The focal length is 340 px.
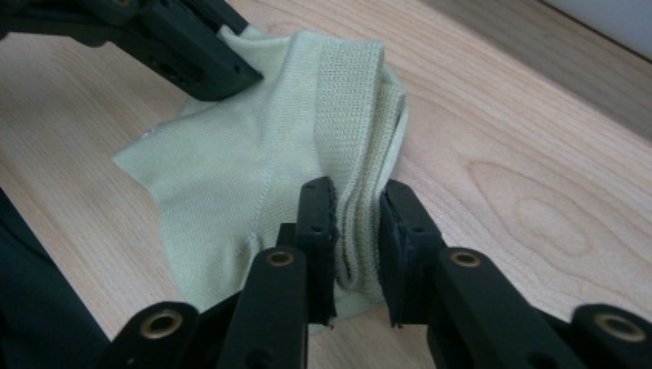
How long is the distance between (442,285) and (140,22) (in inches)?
3.98

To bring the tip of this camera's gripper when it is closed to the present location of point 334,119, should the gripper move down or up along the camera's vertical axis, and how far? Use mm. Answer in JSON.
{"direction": "up", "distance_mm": 23}

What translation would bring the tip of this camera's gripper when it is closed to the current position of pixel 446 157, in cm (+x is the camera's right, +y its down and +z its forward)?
(3.4, -1.6, 0.6)

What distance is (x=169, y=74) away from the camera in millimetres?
109

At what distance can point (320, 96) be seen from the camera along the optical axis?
88 mm

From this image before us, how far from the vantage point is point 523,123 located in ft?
0.387

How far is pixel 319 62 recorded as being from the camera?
90mm

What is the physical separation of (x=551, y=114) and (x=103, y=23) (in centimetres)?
14.1

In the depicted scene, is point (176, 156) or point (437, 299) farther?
point (176, 156)

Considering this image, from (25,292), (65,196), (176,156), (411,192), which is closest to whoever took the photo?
(411,192)

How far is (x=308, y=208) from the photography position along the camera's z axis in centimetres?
7.8

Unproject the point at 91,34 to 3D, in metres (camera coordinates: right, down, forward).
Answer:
(-0.060, -0.038, 0.084)

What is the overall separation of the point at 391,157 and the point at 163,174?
74 millimetres

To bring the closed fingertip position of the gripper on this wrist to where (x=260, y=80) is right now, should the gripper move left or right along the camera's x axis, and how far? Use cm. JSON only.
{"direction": "left", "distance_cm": 2.9}

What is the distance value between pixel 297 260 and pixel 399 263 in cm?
2.3

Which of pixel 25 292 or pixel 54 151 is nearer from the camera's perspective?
pixel 54 151

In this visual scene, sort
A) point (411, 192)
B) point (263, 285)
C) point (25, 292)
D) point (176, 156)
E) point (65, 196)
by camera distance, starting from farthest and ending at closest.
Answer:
point (25, 292) > point (65, 196) > point (176, 156) > point (411, 192) > point (263, 285)

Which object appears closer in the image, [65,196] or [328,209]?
[328,209]

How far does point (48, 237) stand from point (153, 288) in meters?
0.051

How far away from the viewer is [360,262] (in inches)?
3.49

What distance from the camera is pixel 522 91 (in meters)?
0.121

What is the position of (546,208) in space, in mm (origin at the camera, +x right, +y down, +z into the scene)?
(73, 8, 110)

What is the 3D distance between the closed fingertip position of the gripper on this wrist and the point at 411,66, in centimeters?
6.0

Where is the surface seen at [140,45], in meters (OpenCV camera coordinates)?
(-0.053, -0.040, 0.096)

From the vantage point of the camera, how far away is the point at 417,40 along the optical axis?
0.132m

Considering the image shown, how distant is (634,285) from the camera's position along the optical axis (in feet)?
0.331

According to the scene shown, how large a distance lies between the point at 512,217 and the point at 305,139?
0.074 m
